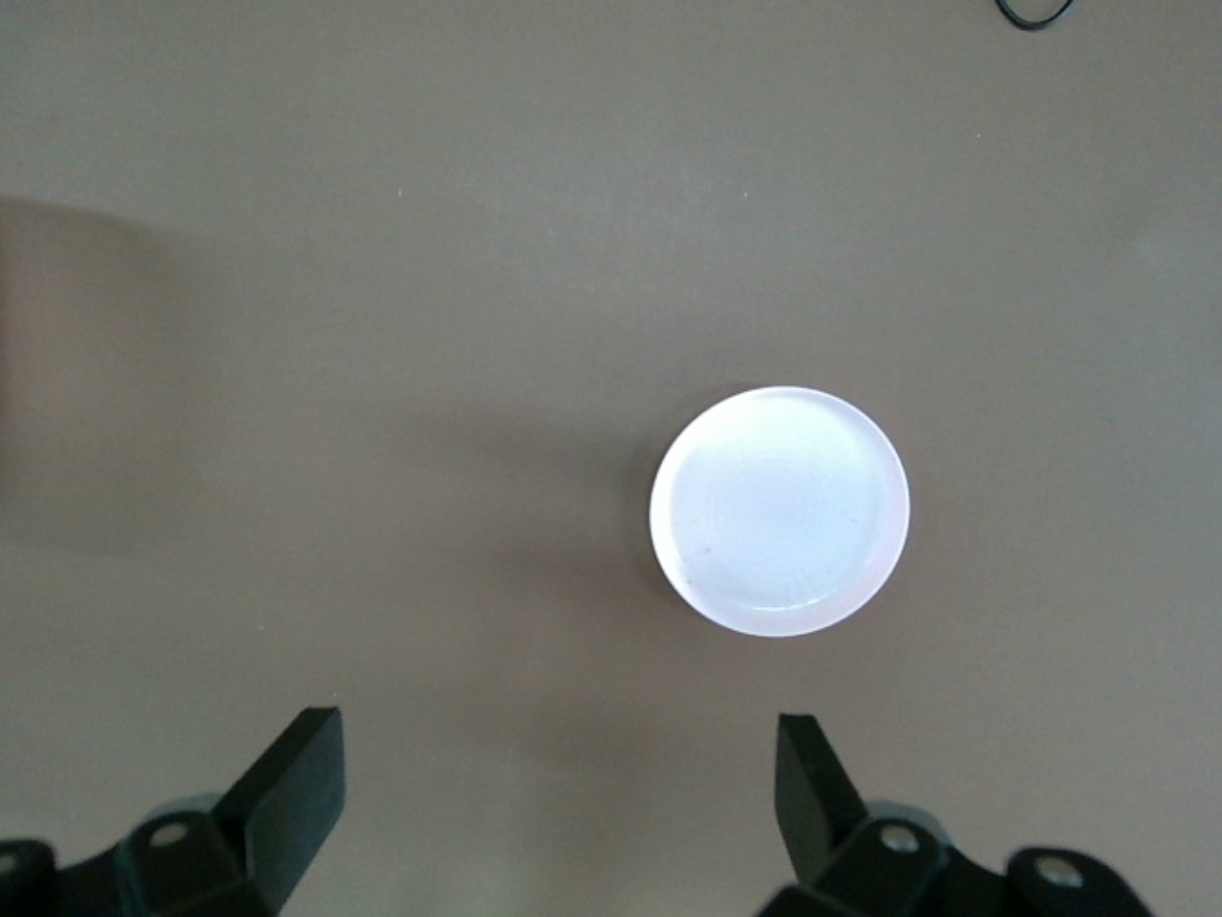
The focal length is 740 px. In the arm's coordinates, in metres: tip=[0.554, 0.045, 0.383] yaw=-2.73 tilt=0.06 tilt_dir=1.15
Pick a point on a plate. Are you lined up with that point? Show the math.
Plate: pixel (778, 505)
Spot straight below the gripper: (620, 459)
Offset right in the image ≈ 0.115 m
Offset up in the image ≈ -0.033 m
Image right, in the arm's axes = (cos(yaw), sin(yaw)) = (cos(-2.73), sin(-2.73)) = (-0.916, -0.400)
Image up, in the arm's axes = (-sin(yaw), cos(yaw)) = (0.400, -0.916)
Move = offset right × image right + offset up × image up = 0.115 × (-0.916, -0.400) + (-0.033) × (0.400, -0.916) = (-0.119, -0.016) m
New position = tip + move = (0.554, 0.045) + (-0.119, -0.016) = (0.435, 0.029) m
Distance to move = √((-0.119)² + (-0.016)²) = 0.120 m
Lined up (within 0.02 m)? 0.120 ≥ 0.02, so no
